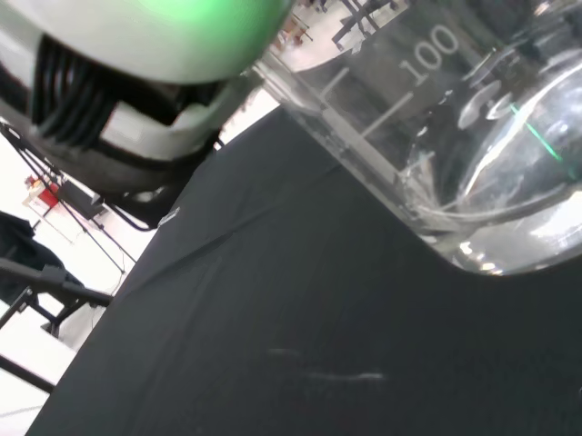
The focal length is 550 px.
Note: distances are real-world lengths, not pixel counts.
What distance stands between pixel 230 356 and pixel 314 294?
0.082m

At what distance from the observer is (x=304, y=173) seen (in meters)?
0.590

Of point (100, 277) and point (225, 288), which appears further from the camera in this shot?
point (100, 277)

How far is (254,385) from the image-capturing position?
0.371 metres

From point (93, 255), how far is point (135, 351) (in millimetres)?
3662

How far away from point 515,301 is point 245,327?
22.6 centimetres

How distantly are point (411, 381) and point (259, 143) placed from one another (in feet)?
1.866

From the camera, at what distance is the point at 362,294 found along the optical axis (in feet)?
1.179

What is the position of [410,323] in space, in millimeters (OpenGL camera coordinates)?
(65, -58, -308)

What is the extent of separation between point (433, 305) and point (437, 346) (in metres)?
0.029

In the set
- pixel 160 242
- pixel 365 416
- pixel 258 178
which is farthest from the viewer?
pixel 160 242

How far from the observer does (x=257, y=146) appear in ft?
2.633

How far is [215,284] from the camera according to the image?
0.540 m

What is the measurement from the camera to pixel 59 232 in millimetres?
4559

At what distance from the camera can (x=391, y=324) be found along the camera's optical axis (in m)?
0.319

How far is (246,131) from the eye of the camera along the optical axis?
35.96 inches

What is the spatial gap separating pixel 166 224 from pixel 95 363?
0.276 metres

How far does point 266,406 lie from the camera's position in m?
0.346

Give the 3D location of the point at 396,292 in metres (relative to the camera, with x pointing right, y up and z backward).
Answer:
(0.063, -0.045, -0.336)

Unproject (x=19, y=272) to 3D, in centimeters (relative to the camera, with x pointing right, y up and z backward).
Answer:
(-35.8, -7.0, -73.3)

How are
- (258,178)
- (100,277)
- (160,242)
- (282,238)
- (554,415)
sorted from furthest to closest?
(100,277) → (160,242) → (258,178) → (282,238) → (554,415)

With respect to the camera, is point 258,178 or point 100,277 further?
point 100,277

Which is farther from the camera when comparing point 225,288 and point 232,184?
point 232,184
